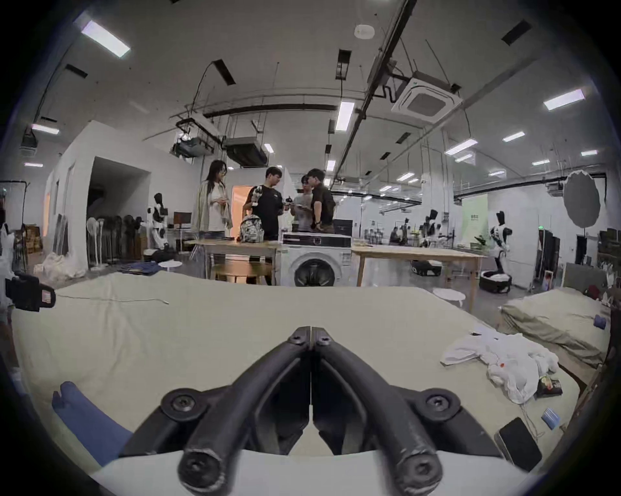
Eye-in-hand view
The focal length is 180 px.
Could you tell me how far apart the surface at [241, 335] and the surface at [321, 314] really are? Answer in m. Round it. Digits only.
0.3
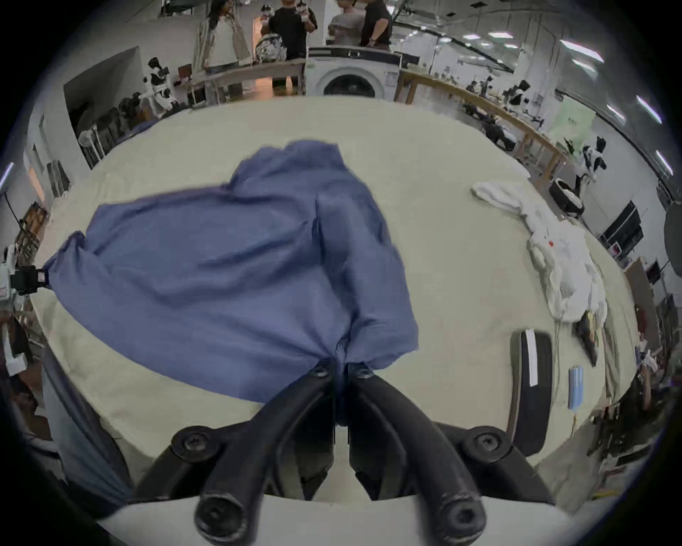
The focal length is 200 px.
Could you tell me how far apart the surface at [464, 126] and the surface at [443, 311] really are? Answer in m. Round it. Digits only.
1.0
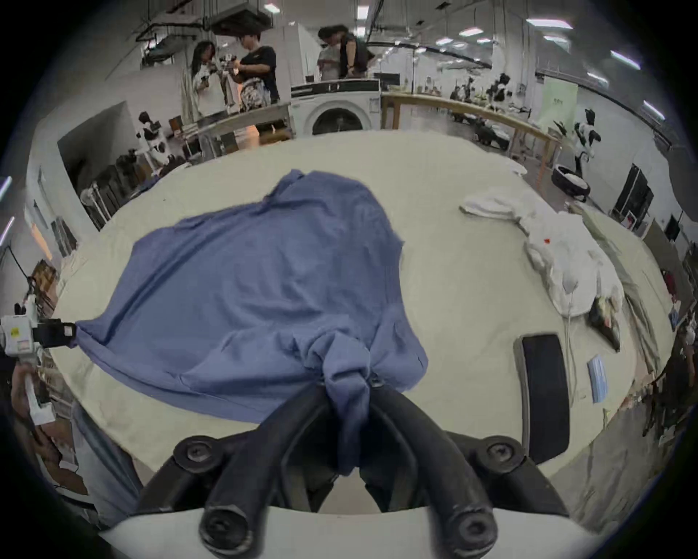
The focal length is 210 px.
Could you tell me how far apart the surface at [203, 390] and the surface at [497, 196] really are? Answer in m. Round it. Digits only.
0.6
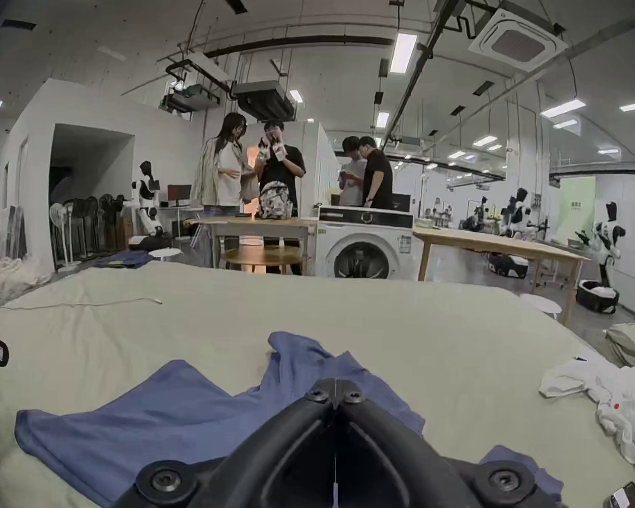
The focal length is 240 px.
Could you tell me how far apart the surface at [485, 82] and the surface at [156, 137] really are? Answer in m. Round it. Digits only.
8.9
